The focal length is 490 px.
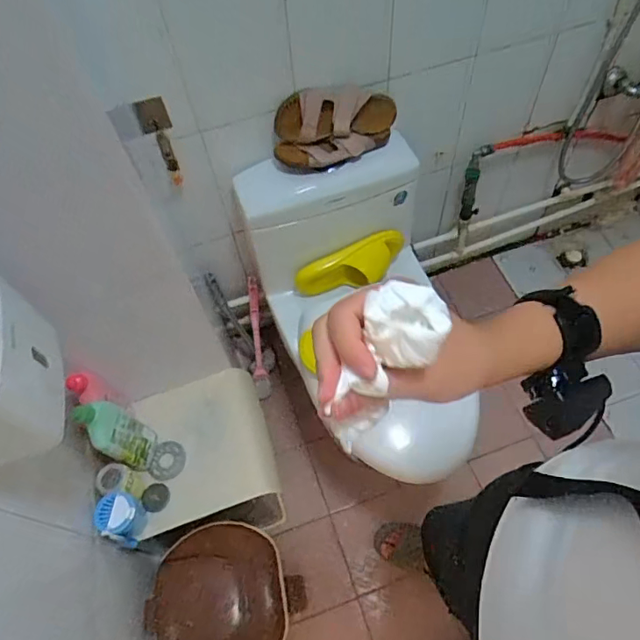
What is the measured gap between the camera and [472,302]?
1.54 meters

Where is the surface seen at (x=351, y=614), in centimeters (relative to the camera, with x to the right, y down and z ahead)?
(7.3, 68.7, 114.5)

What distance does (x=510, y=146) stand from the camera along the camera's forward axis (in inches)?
49.44

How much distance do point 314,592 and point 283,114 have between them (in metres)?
1.06

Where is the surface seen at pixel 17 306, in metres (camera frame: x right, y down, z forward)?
(-0.350, -0.016, 0.568)

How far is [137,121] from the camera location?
86.1 centimetres

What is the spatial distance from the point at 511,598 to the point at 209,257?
38.30 inches

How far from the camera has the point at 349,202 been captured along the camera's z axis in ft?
3.44

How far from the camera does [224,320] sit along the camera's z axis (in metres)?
1.34

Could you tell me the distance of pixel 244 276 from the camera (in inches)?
49.87

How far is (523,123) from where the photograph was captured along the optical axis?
1.42 meters

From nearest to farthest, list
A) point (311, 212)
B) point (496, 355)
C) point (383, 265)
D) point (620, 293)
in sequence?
point (496, 355)
point (620, 293)
point (311, 212)
point (383, 265)

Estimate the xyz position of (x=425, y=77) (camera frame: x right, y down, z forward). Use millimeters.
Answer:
(225, -516, 1043)

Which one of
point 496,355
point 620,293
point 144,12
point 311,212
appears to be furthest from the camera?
point 311,212

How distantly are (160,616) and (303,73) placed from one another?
4.095ft

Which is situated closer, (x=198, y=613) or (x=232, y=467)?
(x=198, y=613)

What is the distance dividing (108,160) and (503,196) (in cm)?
104.7

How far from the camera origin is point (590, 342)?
13.62 inches

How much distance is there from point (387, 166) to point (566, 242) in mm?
882

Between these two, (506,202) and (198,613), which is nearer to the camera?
(198,613)

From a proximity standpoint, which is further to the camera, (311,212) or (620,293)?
(311,212)

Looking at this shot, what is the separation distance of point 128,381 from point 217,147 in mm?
521

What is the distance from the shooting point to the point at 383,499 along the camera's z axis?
1268mm
